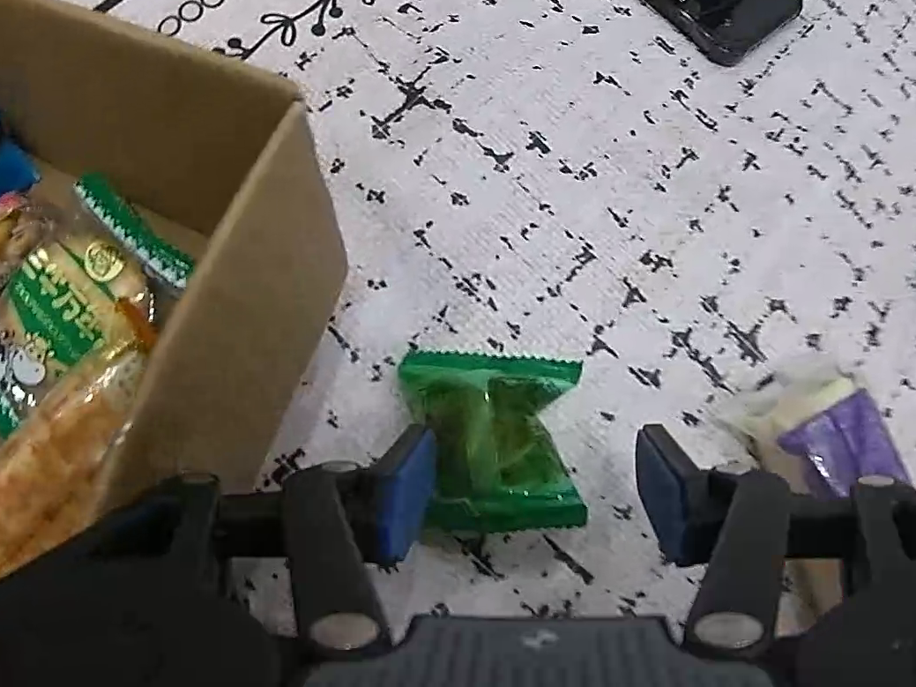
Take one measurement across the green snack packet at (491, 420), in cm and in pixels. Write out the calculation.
Actual size: about 4.6 cm
Edges: (489, 356), (497, 533)
Apparent size = sqrt((497 - 489)^2 + (533 - 356)^2) = 177 px
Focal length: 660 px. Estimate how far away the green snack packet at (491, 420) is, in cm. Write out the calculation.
Distance = focal length * actual size / apparent size = 660 * 4.6 / 177 = 17.2 cm
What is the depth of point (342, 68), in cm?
23.3
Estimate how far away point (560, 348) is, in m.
0.214
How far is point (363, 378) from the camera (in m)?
0.195
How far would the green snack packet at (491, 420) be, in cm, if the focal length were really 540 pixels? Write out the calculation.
Distance = focal length * actual size / apparent size = 540 * 4.6 / 177 = 14.0 cm
